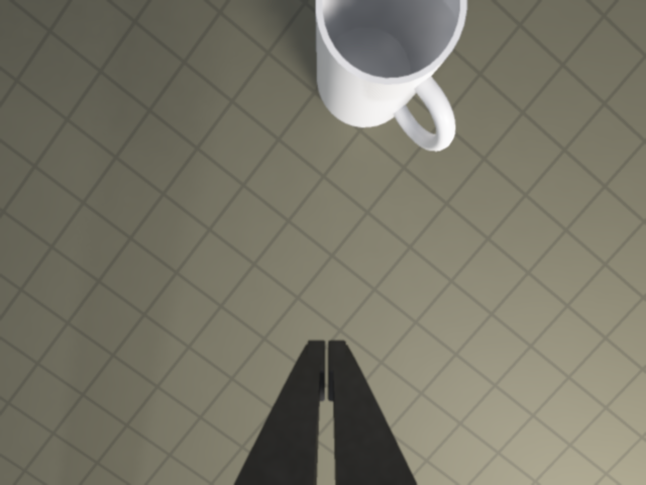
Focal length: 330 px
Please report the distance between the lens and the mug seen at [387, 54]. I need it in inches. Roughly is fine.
9
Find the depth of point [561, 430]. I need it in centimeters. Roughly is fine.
27
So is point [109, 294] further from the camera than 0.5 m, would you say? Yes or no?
no
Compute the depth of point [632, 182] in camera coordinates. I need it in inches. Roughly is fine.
10
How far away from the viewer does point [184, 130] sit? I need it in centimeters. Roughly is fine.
24
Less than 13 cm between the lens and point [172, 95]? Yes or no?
no
